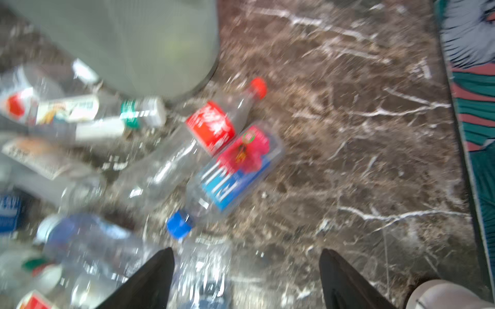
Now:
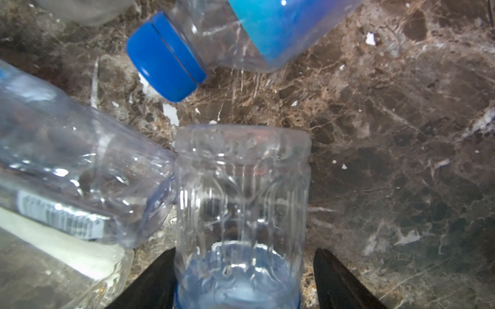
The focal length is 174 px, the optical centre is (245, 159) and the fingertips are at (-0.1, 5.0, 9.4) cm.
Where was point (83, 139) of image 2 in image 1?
[137, 254]
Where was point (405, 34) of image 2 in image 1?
[278, 191]
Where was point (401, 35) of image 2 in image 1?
[276, 192]
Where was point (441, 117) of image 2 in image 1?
[303, 225]
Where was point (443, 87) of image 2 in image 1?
[300, 211]
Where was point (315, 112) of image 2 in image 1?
[244, 229]
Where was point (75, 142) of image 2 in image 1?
[133, 255]
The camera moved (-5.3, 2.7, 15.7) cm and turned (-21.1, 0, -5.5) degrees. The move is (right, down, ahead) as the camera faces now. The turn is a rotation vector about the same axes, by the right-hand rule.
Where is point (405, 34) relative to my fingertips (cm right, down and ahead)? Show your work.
Same point in image 1: (278, 191)
Lens distortion: small
With the camera's turn undone = (278, 191) rotated by (21.1, 0, 5.5) degrees = (278, 129)
Shift in x = 278 - 405 = -127 px
Pixels from centre = 278 - 245 = 33 px
Depth = (focal length × move right - pixels from centre × move ahead) / shift = (174 × (-5.3) - 33 × 15.7) / (-127) = (-922.2 - 518.1) / (-127) = -1440.3 / (-127) = 11.3 cm
Right of the camera ≈ 10.4 cm
Down from the camera ≈ -7.7 cm
Offset = (right, down, depth) - fingertips = (10.4, -7.7, 11.3) - (-0.1, 5.0, 9.4) = (10.5, -12.7, 1.9) cm
If I closed now, would that point be between the fingertips? no
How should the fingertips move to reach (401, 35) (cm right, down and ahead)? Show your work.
Same point in image 1: (276, 192)
Lens distortion: small
With the camera's turn undone = (276, 192) rotated by (21.1, 0, 5.5) degrees = (276, 130)
Shift in x = 276 - 401 = -125 px
Pixels from centre = 276 - 245 = 31 px
Depth = (focal length × move right - pixels from centre × move ahead) / shift = (174 × (-5.3) - 31 × 15.7) / (-125) = (-922.2 - 486.7) / (-125) = -1408.9 / (-125) = 11.3 cm
Right of the camera ≈ 10.1 cm
Down from the camera ≈ -7.6 cm
Offset = (right, down, depth) - fingertips = (10.1, -7.6, 11.3) - (-0.1, 5.0, 9.4) = (10.2, -12.6, 1.9) cm
If I closed now, would that point be between the fingertips? no
